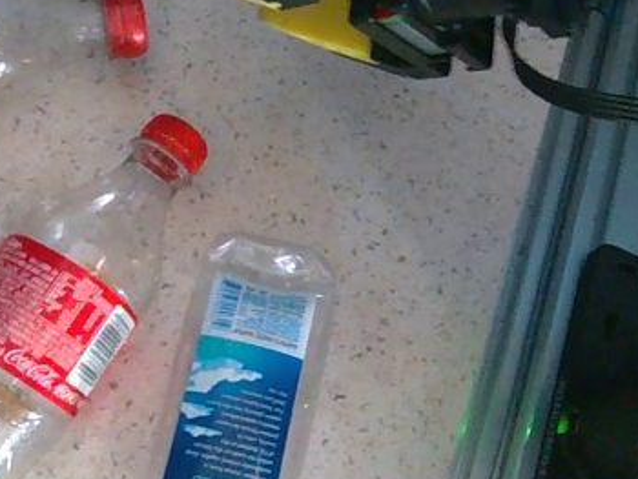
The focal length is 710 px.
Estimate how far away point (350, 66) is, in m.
0.38
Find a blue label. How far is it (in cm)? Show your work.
Pixel: (239, 445)
Edges: (189, 386), (292, 411)
Size in pixels = sqrt((292 - 189)**2 + (411 - 386)**2) = 106 px
Physical size ~ 3.9 cm
Depth = focal length * physical size / size in pixels = 710 * 3.9 / 106 = 26.1 cm
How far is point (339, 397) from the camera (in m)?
0.32
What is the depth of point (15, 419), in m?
0.27
